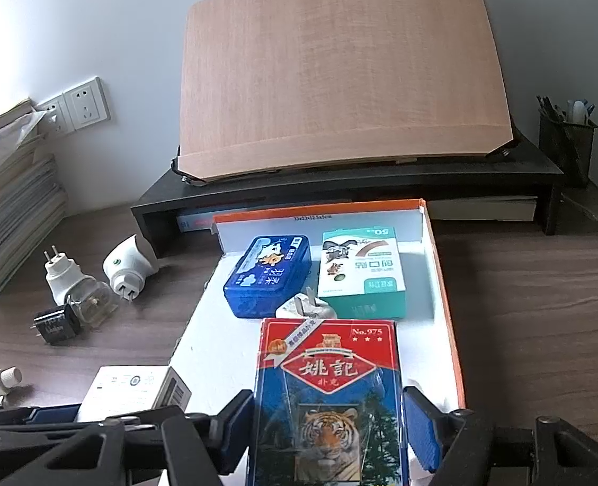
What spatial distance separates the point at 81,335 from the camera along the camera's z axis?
14.97 inches

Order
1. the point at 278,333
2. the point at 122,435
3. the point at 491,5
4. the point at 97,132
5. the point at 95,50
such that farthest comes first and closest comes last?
the point at 97,132
the point at 95,50
the point at 491,5
the point at 278,333
the point at 122,435

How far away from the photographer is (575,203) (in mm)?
426

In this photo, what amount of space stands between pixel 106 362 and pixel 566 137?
2.029ft

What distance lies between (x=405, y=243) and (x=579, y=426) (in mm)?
249

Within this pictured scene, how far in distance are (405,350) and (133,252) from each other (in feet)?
1.00

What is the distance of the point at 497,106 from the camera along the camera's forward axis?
387 millimetres

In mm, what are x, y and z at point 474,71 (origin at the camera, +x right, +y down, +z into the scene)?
(194, -205, 393)

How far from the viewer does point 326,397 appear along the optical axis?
0.418 feet

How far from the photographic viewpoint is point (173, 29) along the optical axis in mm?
534

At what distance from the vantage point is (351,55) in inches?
16.69

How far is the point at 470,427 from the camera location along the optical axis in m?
0.08

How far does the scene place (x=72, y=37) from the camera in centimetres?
55.0

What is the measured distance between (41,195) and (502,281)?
30.27 inches

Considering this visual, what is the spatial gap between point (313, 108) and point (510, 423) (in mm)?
368

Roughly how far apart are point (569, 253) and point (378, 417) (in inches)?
13.62

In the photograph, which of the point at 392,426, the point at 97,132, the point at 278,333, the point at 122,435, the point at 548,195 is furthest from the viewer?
the point at 97,132

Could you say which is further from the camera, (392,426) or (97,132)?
(97,132)

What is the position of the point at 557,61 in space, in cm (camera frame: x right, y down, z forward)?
(37.4, -29.1, 45.6)

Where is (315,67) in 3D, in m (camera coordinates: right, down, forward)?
(0.017, -0.207, 0.433)

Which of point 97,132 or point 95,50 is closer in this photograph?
point 95,50

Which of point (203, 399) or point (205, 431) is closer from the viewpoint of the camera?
point (205, 431)

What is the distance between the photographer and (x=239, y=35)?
0.46m
